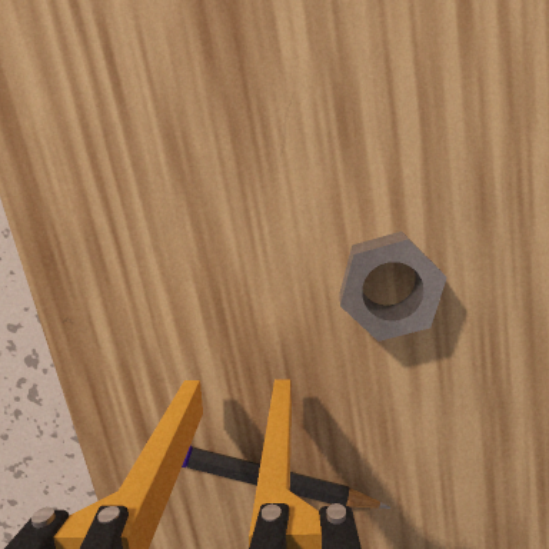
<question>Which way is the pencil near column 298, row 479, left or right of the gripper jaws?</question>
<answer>right</answer>
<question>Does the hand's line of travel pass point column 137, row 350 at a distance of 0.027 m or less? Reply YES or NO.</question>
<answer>NO</answer>
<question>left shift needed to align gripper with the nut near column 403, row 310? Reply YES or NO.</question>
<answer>NO</answer>
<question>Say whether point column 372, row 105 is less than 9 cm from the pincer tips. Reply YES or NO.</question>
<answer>NO</answer>
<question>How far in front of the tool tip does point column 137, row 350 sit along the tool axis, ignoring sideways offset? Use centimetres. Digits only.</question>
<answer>1.6</answer>
